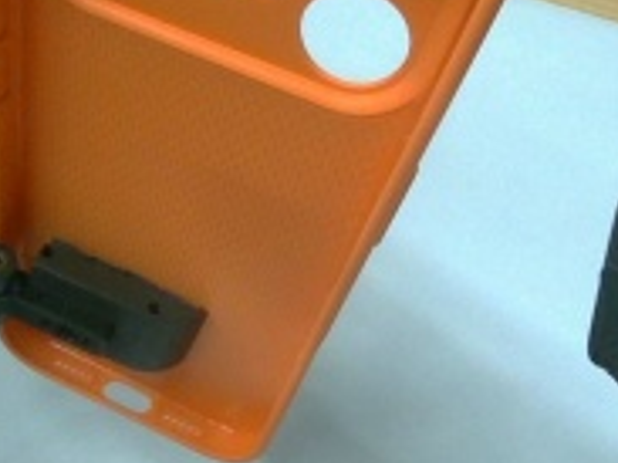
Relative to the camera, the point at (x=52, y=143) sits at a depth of 0.147 m.
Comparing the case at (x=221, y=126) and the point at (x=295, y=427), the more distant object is the point at (x=295, y=427).
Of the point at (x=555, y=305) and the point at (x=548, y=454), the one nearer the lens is the point at (x=548, y=454).
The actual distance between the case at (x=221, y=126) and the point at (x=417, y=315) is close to 0.191 m.
